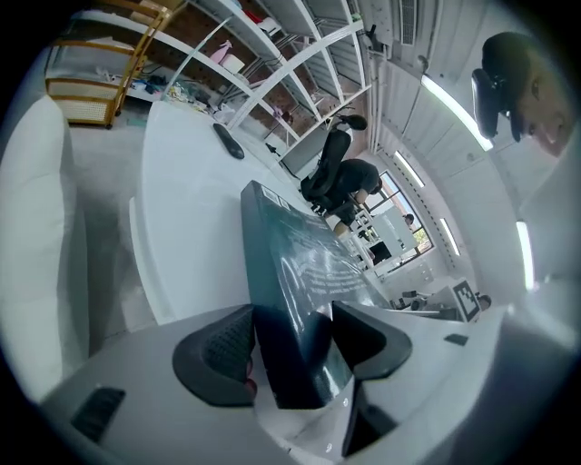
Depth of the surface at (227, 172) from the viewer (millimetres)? I'd estimate 228 mm.
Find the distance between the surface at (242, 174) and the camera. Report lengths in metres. I'd say 0.267 m.
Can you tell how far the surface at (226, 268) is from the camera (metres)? Depth: 0.129 m.
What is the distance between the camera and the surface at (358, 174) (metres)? Looks like 1.195 m.
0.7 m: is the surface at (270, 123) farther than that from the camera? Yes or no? yes
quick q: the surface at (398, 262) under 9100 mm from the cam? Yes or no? yes
